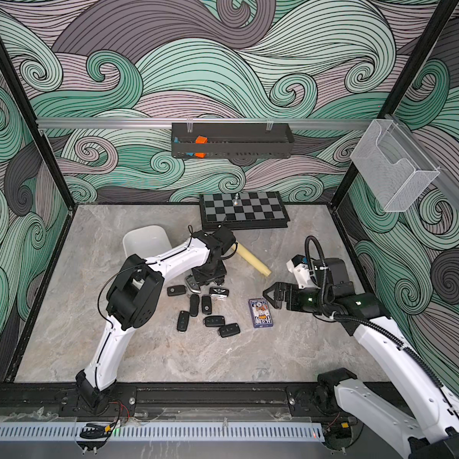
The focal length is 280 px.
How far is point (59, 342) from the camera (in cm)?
85.6
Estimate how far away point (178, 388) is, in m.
0.778
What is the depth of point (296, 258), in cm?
74.0
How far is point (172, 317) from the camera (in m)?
0.904
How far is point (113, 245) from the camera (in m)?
1.097
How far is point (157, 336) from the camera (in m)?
0.866
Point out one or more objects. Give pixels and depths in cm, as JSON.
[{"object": "black silver chessboard", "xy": [227, 210], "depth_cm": 116.3}, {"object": "black Bentley key fob", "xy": [215, 291], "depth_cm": 95.2}, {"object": "blue playing cards box", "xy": [259, 308], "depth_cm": 90.3}, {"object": "black plain key fob", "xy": [194, 298], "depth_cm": 93.6}, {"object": "white perforated cable duct", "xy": [219, 432], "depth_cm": 70.7}, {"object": "black VW flip key", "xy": [207, 303], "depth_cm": 92.5}]
